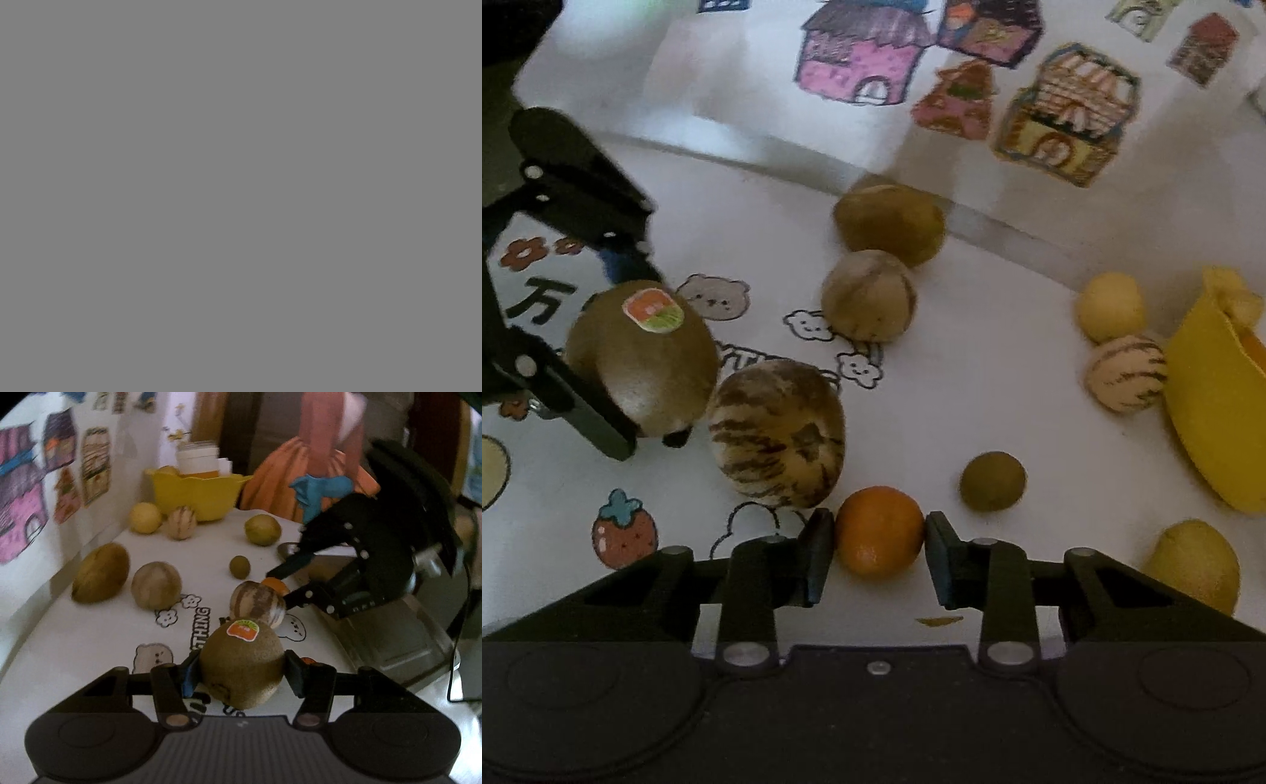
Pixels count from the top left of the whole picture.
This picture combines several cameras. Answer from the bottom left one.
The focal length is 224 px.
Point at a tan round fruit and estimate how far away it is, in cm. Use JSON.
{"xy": [156, 585], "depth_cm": 19.1}
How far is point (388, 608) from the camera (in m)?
0.283
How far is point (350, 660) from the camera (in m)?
0.195
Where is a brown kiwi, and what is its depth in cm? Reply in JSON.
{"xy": [243, 663], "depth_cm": 12.3}
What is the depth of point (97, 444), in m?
0.182
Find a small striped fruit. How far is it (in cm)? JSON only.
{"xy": [182, 523], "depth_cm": 32.5}
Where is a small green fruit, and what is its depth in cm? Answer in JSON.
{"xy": [240, 566], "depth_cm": 27.3}
